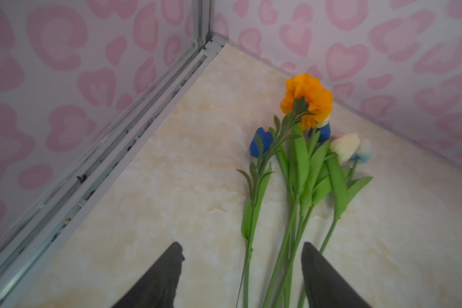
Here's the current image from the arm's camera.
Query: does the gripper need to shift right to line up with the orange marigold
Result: yes
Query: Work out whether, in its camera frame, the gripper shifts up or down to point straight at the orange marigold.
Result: up
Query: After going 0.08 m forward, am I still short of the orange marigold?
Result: yes
